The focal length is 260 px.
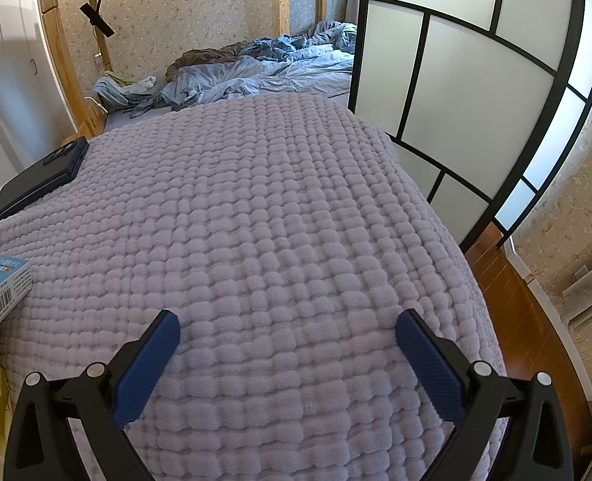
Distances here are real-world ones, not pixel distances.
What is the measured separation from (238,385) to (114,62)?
2.66 metres

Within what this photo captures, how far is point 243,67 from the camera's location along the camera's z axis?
121.3 cm

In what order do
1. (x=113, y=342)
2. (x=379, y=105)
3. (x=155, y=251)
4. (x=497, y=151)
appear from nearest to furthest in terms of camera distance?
(x=113, y=342) → (x=155, y=251) → (x=497, y=151) → (x=379, y=105)

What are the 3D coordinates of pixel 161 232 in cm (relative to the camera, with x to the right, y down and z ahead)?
(-7.9, -0.5, 14.1)

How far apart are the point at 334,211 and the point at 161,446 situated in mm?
151

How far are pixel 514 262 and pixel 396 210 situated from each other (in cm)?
149.7

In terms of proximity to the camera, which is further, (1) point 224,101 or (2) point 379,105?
(2) point 379,105

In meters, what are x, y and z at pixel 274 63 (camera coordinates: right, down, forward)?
(-0.118, -1.030, 1.271)

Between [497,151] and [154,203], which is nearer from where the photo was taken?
[154,203]

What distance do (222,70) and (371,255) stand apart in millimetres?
1531

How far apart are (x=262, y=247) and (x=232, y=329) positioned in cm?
4.5

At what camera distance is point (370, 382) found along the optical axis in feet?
0.31

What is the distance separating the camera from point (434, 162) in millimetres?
886

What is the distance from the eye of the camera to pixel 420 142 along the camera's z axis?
876mm

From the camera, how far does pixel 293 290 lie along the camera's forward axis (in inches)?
4.76

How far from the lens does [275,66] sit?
1223mm

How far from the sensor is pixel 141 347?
0.08 metres

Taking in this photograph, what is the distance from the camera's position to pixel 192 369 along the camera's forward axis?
9.8 cm

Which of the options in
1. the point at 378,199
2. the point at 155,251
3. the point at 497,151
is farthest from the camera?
the point at 497,151

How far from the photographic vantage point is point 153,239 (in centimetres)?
13.8

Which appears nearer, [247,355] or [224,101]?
[247,355]

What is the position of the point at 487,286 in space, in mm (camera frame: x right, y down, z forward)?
(954, 224, 1037)

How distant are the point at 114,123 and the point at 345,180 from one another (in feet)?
4.77
